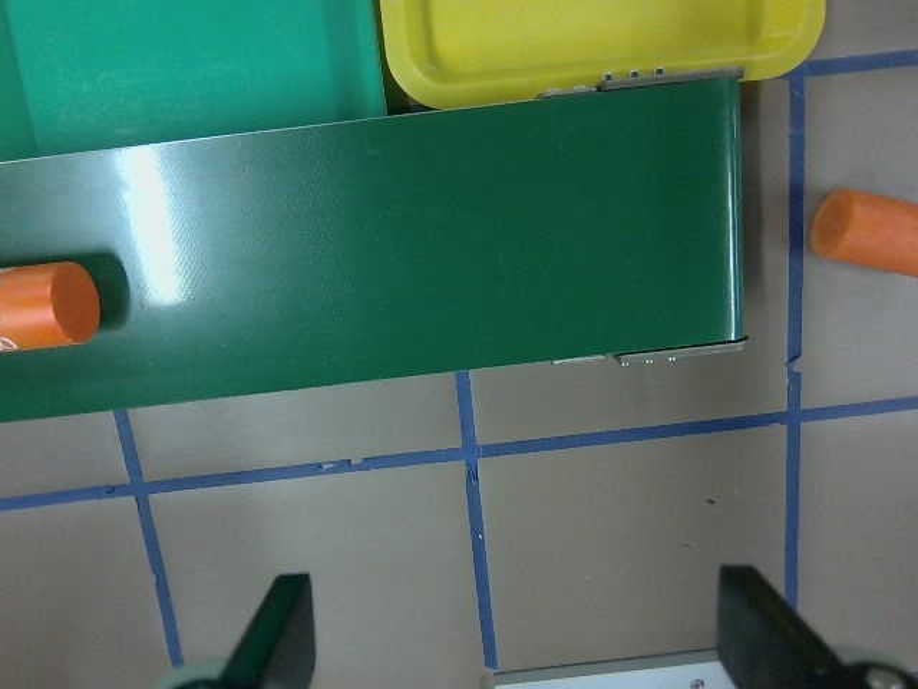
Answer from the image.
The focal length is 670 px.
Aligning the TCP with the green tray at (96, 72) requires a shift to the left.
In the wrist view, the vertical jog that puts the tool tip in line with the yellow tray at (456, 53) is 21.2 cm up.
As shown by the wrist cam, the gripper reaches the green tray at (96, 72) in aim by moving up.
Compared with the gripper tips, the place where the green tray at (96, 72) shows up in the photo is higher.
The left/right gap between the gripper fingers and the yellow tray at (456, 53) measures 1.6 cm left.
